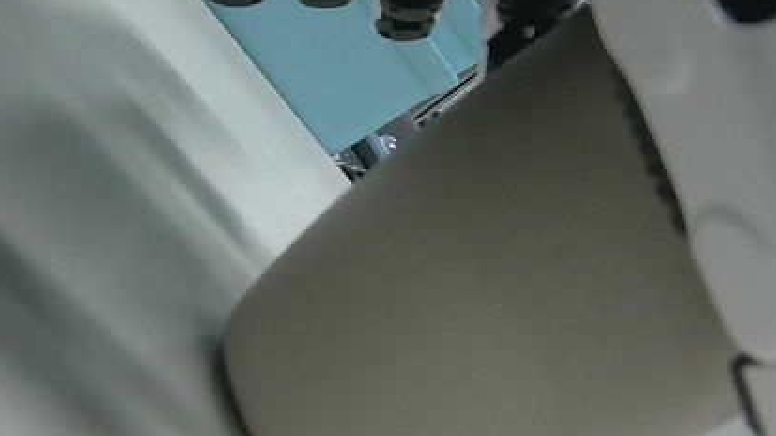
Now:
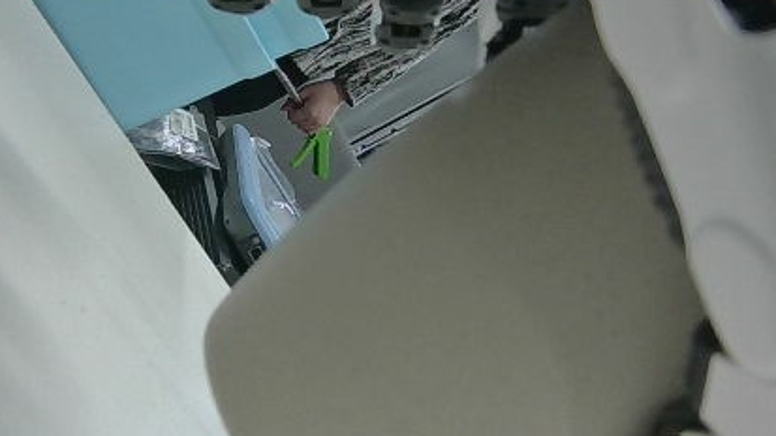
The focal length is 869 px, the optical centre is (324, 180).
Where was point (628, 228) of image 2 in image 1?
moved
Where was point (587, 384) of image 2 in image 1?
moved
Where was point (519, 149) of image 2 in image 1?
moved
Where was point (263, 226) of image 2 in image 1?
hidden
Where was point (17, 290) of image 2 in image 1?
hidden
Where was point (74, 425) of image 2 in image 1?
hidden
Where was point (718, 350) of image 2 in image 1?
on the gripper
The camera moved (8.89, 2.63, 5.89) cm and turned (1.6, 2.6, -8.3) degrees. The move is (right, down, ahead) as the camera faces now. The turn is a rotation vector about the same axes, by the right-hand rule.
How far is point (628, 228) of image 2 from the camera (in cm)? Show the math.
Match in image 1: it moved, so can't triangulate
Depth by eye ~ 10.3 cm
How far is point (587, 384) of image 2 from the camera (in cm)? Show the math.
Match in image 1: it moved, so can't triangulate
Depth by eye ~ 10.8 cm
